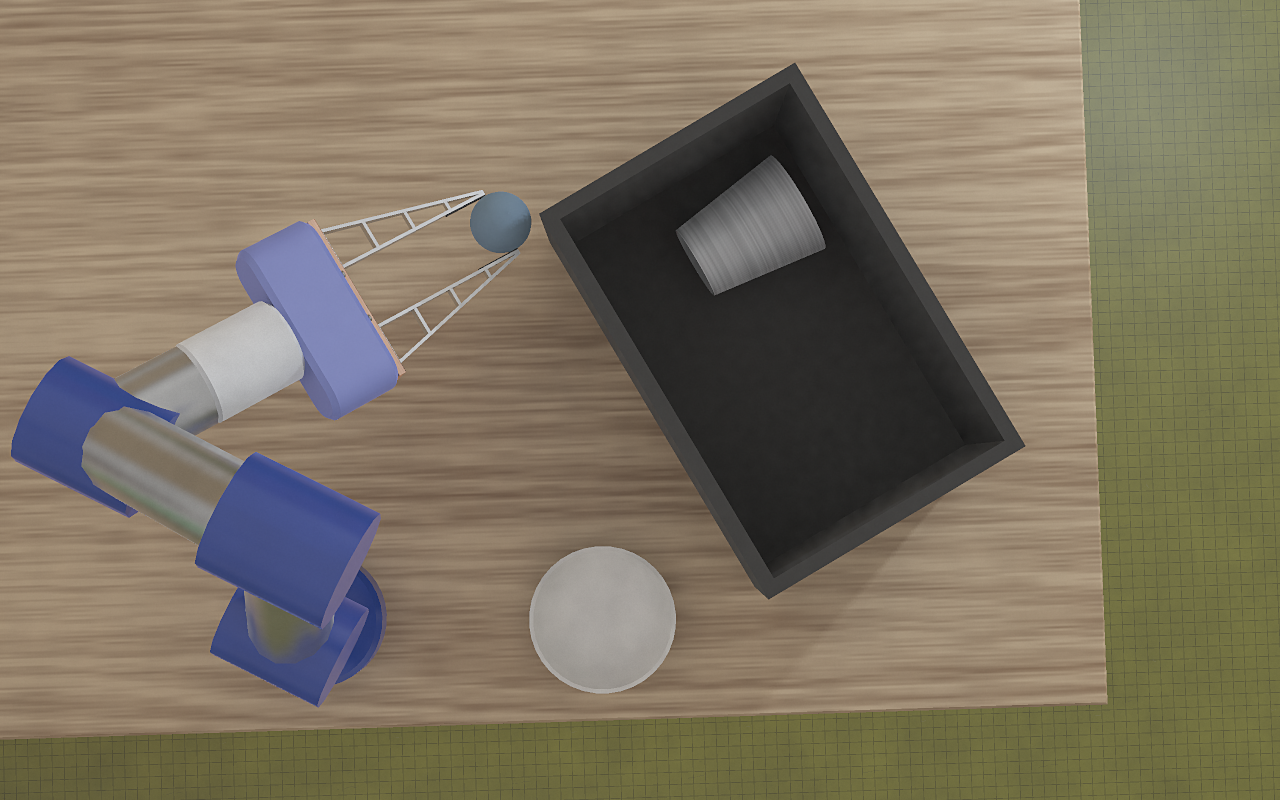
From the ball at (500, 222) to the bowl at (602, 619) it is 0.32 meters.
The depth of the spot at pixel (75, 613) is 1.56 meters.
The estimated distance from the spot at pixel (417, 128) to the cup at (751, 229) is 0.27 meters.
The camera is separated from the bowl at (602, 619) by 1.55 meters.
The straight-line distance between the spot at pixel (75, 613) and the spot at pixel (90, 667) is 0.04 meters.
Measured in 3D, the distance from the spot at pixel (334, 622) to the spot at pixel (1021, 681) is 0.52 meters.
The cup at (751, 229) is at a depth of 1.49 meters.
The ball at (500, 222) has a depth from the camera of 1.43 meters.
